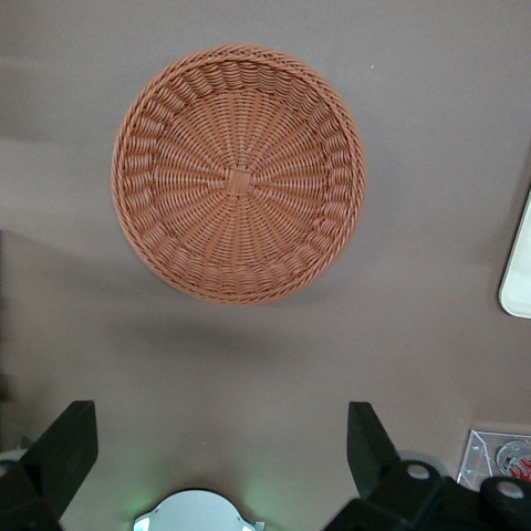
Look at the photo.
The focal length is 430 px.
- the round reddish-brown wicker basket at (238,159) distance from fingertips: 41.1 cm
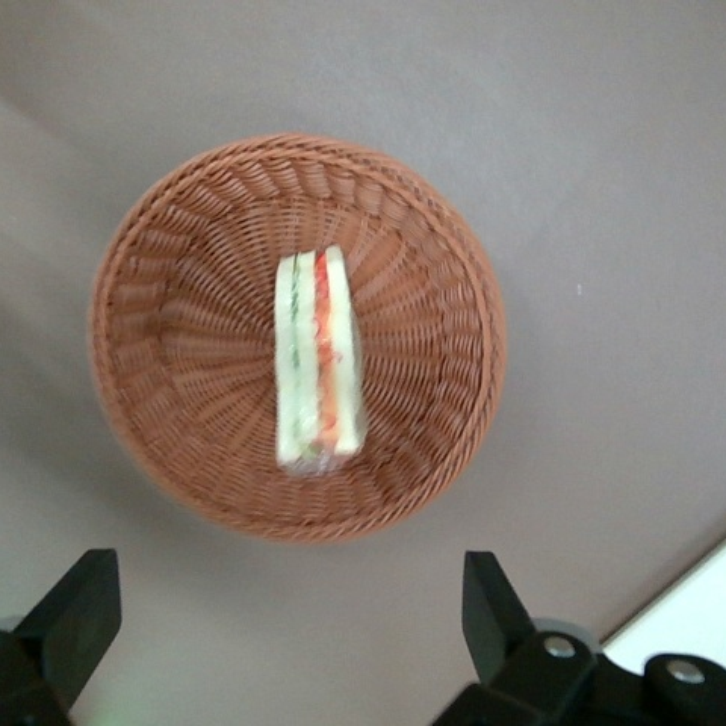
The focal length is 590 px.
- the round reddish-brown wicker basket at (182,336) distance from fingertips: 32.1 cm
